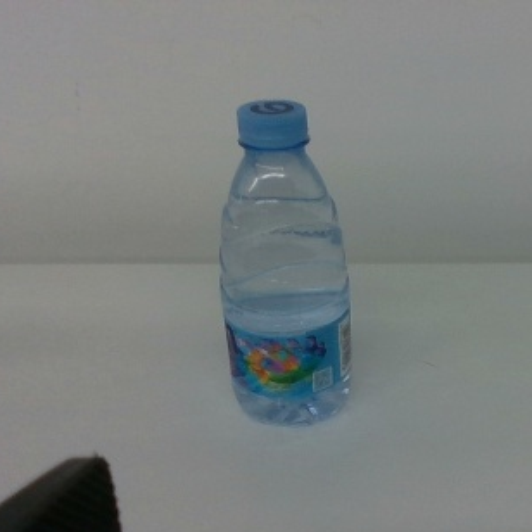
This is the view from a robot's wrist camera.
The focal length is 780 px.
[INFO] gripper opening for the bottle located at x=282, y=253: 60 mm.
